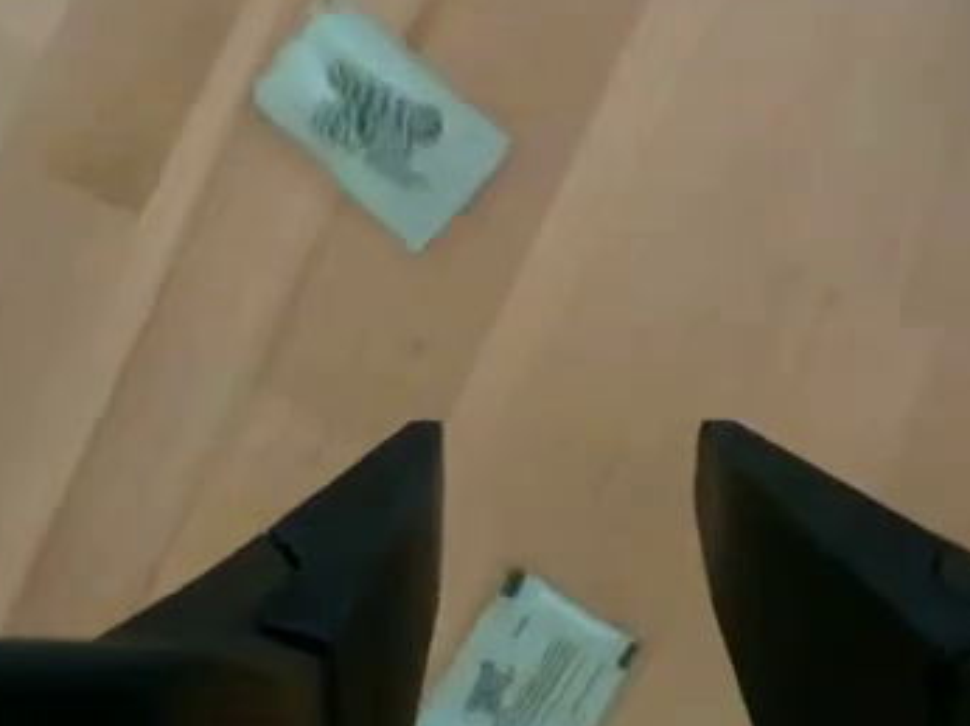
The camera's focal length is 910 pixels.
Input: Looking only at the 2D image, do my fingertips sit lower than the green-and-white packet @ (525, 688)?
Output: No.
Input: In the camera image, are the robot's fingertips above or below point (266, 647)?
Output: Above.
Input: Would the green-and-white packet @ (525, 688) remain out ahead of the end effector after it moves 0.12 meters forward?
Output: No.
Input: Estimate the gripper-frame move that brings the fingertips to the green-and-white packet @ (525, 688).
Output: 0.004 meters right / 0.093 meters down / 0.063 meters forward.
